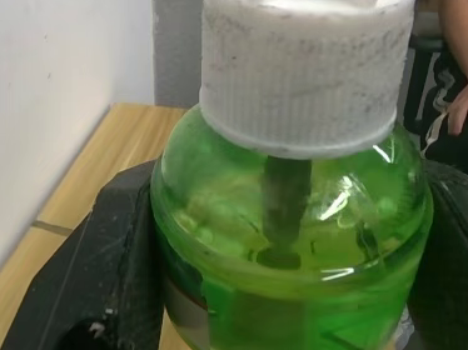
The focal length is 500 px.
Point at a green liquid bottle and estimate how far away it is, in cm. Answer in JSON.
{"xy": [300, 273], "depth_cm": 6.3}
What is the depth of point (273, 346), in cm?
6.9
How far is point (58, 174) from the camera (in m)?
0.48
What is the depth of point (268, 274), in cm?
6.3
